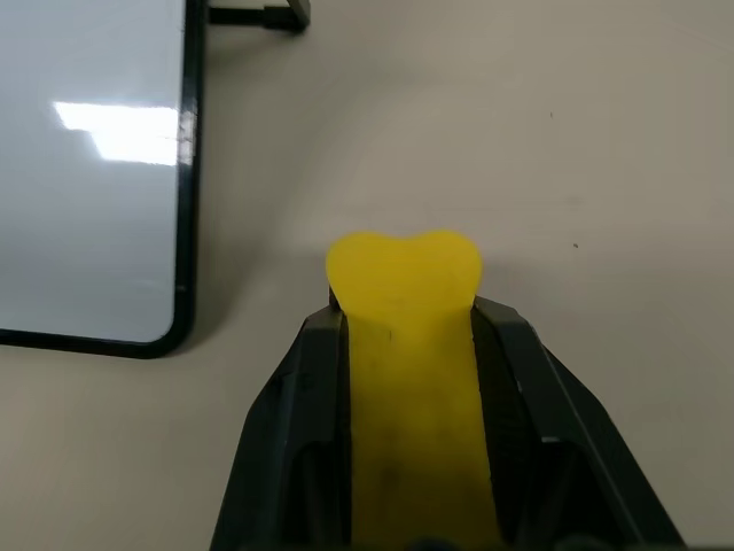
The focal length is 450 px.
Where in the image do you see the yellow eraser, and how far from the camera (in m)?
(405, 287), 0.094 m

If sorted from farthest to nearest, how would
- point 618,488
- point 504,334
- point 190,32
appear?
1. point 190,32
2. point 504,334
3. point 618,488

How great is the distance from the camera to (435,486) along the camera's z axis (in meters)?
0.080

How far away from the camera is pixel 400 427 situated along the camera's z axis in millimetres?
84

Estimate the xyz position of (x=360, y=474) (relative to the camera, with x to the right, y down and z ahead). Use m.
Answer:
(0.000, 0.035, 0.080)

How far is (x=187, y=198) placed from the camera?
117 mm

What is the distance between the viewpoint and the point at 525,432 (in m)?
0.064

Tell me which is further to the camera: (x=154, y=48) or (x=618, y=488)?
(x=154, y=48)

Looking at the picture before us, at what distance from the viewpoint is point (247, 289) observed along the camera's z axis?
0.131 metres

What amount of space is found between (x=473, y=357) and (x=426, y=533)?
0.032m

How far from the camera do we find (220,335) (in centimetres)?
13.0

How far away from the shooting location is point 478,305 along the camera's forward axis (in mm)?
92

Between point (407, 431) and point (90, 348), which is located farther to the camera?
point (90, 348)

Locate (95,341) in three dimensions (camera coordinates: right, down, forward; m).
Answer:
(-0.074, 0.018, 0.124)

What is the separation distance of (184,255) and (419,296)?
0.065 meters

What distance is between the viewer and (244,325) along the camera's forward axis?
13.1 cm
